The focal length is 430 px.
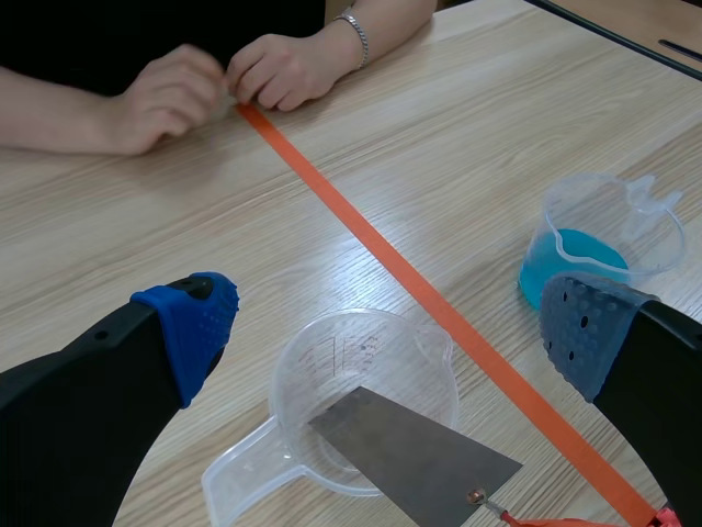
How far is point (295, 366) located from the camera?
23.5 cm

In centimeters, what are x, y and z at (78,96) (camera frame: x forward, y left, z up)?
(41.1, 26.5, 16.9)

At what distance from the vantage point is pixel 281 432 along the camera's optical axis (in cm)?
20.8

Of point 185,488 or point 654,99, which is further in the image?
point 654,99

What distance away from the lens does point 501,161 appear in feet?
1.503

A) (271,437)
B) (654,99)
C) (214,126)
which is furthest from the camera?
(654,99)

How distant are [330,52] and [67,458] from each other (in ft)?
1.663

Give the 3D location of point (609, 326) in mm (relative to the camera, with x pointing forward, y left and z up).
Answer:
(89, -53, -11)

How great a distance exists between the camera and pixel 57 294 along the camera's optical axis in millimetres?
340

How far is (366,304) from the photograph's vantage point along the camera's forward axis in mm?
345

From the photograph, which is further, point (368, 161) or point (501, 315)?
point (368, 161)

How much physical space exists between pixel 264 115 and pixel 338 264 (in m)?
0.228

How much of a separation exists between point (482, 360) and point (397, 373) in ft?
0.288

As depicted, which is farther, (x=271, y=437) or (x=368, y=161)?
(x=368, y=161)

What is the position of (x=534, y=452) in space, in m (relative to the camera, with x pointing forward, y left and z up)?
(0.280, -0.118, -0.118)

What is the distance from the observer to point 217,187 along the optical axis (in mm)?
420

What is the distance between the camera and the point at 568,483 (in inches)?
10.61

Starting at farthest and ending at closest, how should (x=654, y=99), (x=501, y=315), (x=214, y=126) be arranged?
(x=654, y=99)
(x=214, y=126)
(x=501, y=315)

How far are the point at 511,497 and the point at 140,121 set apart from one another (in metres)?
0.441

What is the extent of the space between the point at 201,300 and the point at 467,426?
0.792 feet

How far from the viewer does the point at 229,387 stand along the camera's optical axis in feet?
0.986

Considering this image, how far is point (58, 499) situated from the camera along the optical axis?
0.065 m

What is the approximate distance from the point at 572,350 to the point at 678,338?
0.029 m
